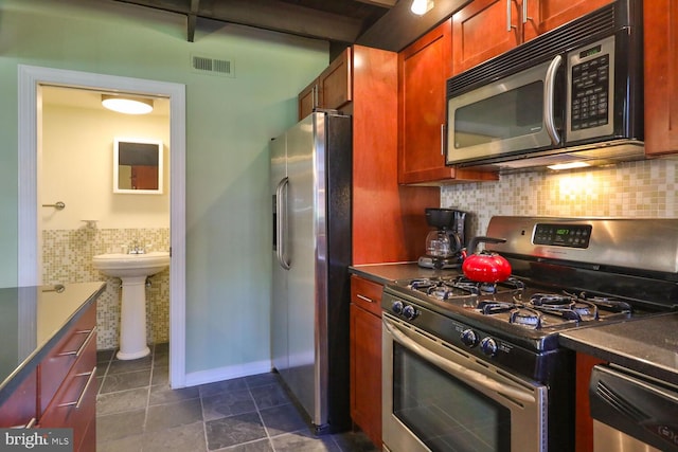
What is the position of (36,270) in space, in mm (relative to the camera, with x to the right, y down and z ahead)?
(-1854, 273, 2344)

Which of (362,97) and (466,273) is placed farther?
(362,97)

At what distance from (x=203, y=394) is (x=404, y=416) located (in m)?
1.59

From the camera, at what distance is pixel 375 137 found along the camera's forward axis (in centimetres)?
217

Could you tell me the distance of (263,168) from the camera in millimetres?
2893

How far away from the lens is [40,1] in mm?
2357

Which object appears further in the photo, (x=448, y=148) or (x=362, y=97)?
(x=362, y=97)

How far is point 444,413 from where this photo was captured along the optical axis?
1.33 meters

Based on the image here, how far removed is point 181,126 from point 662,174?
8.59ft

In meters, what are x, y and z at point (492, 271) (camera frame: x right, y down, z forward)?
(0.60, 0.18, 1.51)

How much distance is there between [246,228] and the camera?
9.39 feet

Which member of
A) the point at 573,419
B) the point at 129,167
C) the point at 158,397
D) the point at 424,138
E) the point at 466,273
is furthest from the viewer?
the point at 129,167

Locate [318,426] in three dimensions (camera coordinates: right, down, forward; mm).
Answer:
(-111, 1080, 2062)

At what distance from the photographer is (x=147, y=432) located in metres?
2.10

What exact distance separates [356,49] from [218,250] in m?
1.65

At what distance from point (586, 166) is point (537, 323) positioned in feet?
2.88

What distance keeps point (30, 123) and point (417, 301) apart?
2.50 metres

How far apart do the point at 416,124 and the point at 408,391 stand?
1.33 m

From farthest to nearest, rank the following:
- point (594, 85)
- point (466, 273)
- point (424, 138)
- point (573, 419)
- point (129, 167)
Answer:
1. point (129, 167)
2. point (424, 138)
3. point (466, 273)
4. point (594, 85)
5. point (573, 419)

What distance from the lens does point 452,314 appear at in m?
1.26

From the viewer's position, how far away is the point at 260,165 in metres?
2.89

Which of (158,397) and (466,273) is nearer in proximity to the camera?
(466,273)

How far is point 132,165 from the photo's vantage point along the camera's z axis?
3.47 metres
